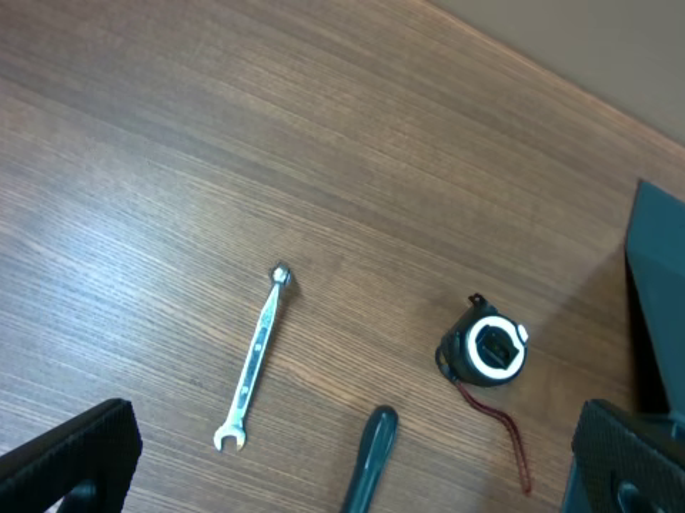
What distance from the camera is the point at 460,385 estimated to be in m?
0.346

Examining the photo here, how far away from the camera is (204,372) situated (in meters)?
0.317

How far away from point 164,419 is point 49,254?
0.449ft

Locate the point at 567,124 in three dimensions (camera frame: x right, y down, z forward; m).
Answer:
(0.221, -0.130, 0.445)

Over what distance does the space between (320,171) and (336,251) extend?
68 mm

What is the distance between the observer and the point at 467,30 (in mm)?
452

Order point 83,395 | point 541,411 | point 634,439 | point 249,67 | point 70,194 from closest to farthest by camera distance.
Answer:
point 634,439
point 83,395
point 70,194
point 541,411
point 249,67

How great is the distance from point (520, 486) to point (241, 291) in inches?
9.89

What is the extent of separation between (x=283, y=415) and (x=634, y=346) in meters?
0.304

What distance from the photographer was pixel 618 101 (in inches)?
18.24

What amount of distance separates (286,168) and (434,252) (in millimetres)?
138

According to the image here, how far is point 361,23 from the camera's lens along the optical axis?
428mm

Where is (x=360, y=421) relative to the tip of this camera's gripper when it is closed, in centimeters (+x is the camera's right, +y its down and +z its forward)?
(1.0, 8.3, 23.3)

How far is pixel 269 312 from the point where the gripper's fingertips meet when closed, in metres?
0.246

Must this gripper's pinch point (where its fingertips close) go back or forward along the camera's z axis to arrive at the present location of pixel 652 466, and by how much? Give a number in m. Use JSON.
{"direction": "back", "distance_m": 0.025}

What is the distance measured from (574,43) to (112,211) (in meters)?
0.431

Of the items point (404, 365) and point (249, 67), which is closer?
point (404, 365)

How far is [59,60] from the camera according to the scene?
14.18 inches

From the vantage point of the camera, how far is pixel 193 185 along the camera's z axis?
0.353 meters

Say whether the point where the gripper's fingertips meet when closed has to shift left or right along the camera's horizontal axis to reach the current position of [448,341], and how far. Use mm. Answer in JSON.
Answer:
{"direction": "right", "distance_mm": 76}

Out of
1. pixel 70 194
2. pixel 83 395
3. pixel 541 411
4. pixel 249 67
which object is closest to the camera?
pixel 83 395

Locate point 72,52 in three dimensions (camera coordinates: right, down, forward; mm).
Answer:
(-209, -159, 364)

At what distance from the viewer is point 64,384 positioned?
299 mm

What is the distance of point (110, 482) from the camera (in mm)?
86

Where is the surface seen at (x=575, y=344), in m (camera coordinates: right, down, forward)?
(0.196, 0.074, 0.379)

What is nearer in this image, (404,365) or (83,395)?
(83,395)

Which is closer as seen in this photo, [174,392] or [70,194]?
[174,392]
